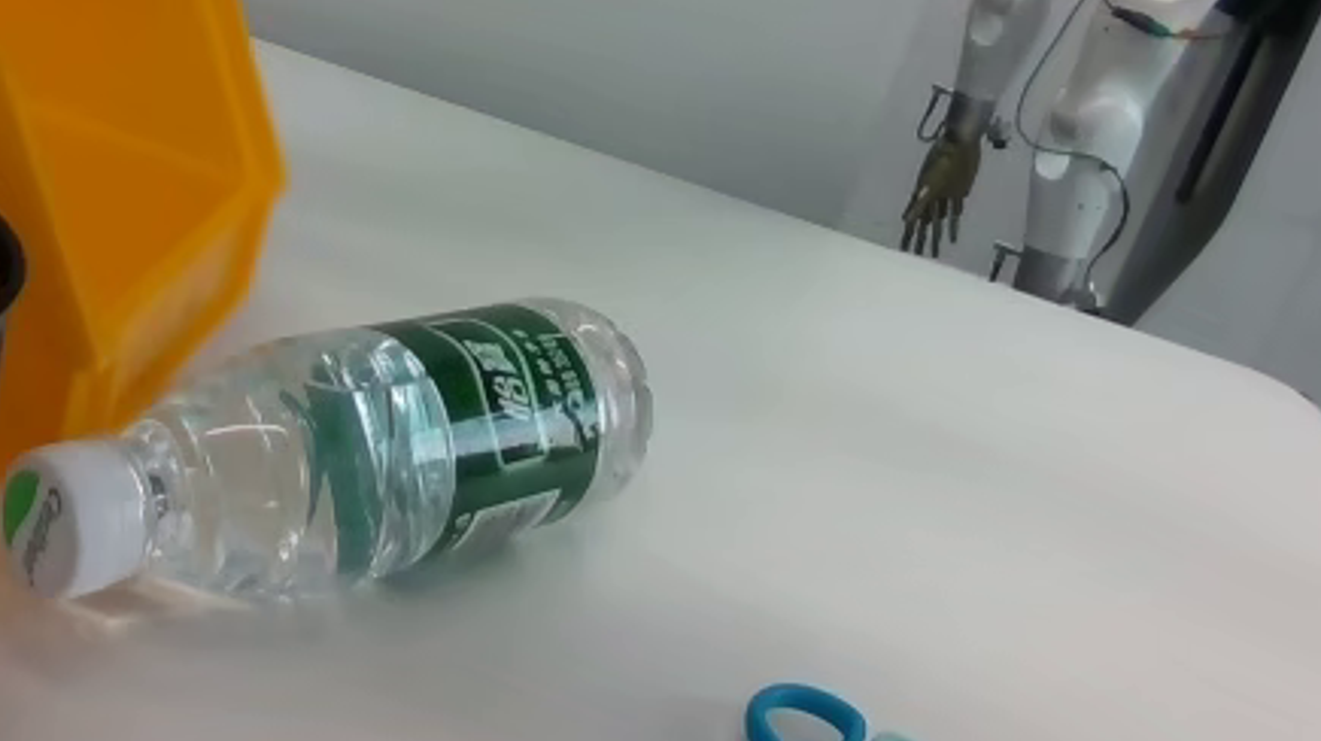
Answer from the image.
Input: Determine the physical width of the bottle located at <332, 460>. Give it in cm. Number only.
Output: 5.8
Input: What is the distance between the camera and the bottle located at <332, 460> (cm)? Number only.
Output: 41.5
